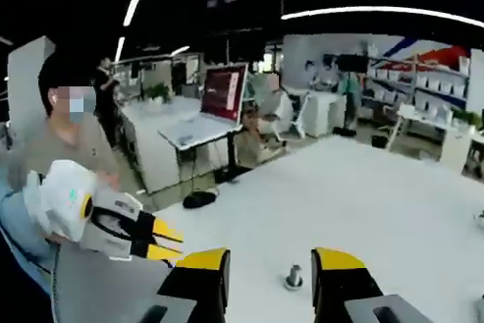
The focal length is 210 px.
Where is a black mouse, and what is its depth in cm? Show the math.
Pixel: (197, 199)
Opposite edges: (182, 205), (213, 193)
Size in the image = sqrt((213 - 182)^2 + (205 - 193)^2) = 33 px
True size: about 11.0 cm
Distance = focal length * true size / size in the image = 210 * 11.0 / 33 = 70.0 cm
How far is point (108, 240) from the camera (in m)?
0.181
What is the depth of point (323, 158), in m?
0.988
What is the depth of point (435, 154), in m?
2.894
